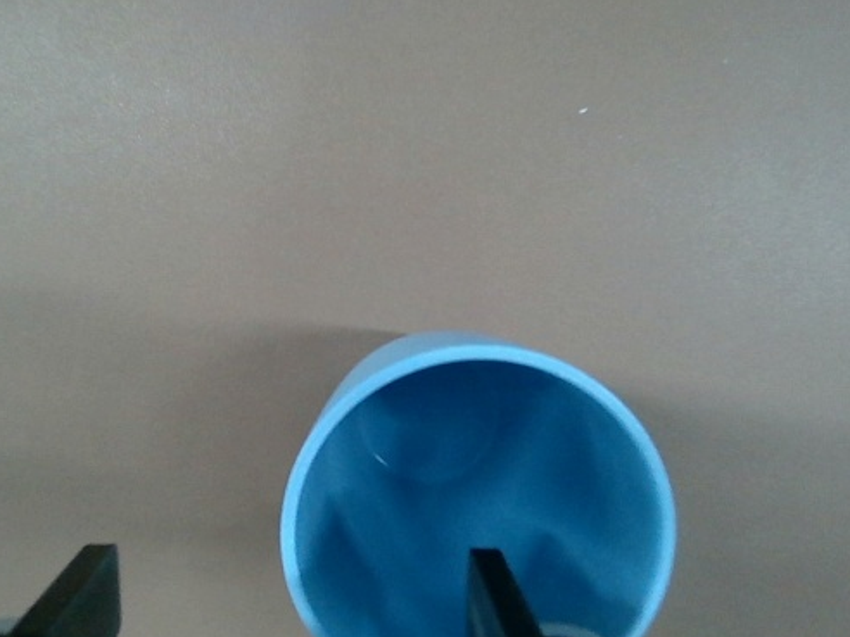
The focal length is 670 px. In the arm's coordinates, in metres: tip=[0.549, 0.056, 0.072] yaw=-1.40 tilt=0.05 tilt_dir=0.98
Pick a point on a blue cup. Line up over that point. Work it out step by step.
Blue cup: at (455, 444)
Spot straight below the gripper: (299, 570)
Offset right in the picture ≈ 0.049 m
Offset up in the picture ≈ 0.012 m
Picture right, in the arm's axes = (cos(yaw), sin(yaw)) = (cos(-1.40), sin(-1.40)) = (0.170, -0.985)
Picture up, in the arm's axes = (-sin(yaw), cos(yaw)) = (0.985, 0.170)
Move = offset right × picture right + offset up × picture up = 0.049 × (0.170, -0.985) + 0.012 × (0.985, 0.170) = (0.020, -0.046) m
Goal = tip + move = (0.549, 0.056) + (0.020, -0.046) = (0.569, 0.010) m
Distance to move = √(0.020² + (-0.046)²) = 0.050 m
Lined up before moving (within 0.02 m)? 0.050 ≥ 0.02, so no
